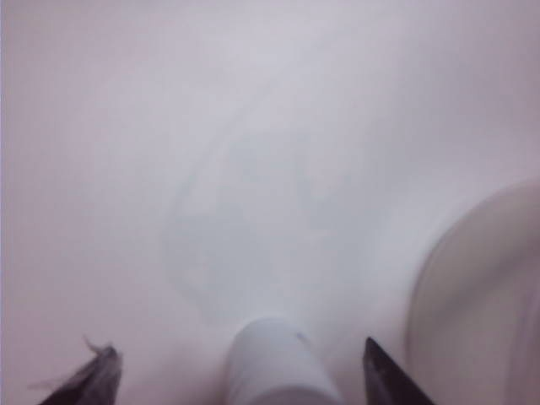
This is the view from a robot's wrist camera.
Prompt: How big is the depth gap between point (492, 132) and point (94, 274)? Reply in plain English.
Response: Point (492, 132) is more remote from the camera than point (94, 274) by 2.3 cm.

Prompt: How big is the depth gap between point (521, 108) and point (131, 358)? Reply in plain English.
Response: Point (521, 108) is more remote from the camera than point (131, 358) by 2.5 cm.

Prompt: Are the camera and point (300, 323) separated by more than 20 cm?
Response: no

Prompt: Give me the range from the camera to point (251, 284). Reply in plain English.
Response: Point (251, 284) lies at roughly 15.1 cm from the camera.

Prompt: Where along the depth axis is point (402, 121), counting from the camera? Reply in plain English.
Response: Relative to the camera, point (402, 121) sits at a depth of 16.2 cm.

